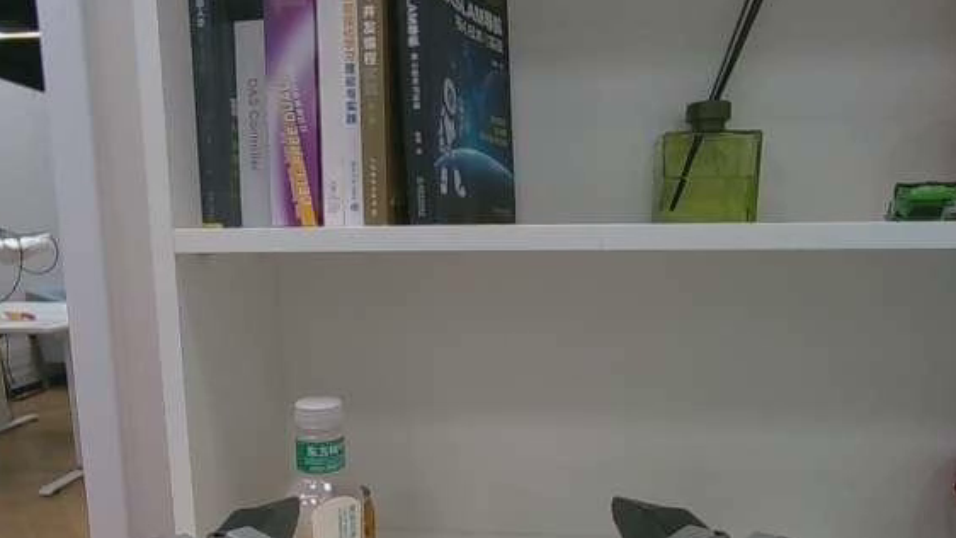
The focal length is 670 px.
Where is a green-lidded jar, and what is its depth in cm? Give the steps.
Pixel: (710, 176)
Edges: (661, 159), (759, 166)
Apparent size = √((759 − 661)² + (166 − 159)²) = 98 px
Actual size ≈ 9.1 cm
Depth = focal length × actual size / apparent size = 670 × 9.1 / 98 = 62.2 cm
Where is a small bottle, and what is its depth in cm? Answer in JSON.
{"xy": [335, 533], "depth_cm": 54.9}
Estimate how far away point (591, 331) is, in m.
0.719
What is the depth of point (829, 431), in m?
0.707
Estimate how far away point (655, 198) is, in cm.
66.1
